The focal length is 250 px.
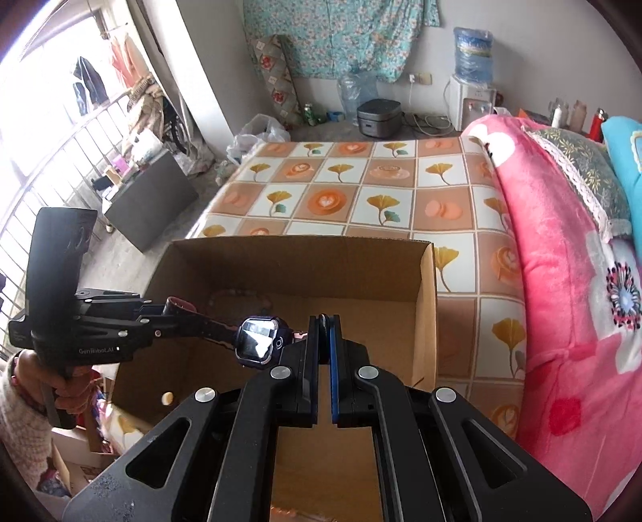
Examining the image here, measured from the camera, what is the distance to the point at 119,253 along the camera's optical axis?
1.338m

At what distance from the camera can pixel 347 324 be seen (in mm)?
247

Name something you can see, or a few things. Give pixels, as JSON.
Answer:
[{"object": "pink blanket", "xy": [562, 281]}]

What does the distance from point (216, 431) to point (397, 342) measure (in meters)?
0.195

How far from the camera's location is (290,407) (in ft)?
0.219

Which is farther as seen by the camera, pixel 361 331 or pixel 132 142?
pixel 132 142

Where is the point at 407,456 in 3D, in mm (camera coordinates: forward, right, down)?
(44, 19, 46)

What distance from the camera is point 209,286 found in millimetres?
305

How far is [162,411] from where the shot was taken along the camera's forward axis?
19.5cm

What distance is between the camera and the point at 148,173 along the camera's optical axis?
1.071 m

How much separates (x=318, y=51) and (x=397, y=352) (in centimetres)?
194.2

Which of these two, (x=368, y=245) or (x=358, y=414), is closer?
(x=358, y=414)

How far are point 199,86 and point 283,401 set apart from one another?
1.813 meters

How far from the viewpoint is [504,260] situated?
0.233 meters

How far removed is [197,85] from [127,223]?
99.1 cm

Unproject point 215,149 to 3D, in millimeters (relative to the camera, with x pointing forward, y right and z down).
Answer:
(1581, -848, -864)

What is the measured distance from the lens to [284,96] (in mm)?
1478

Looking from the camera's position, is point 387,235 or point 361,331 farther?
point 387,235
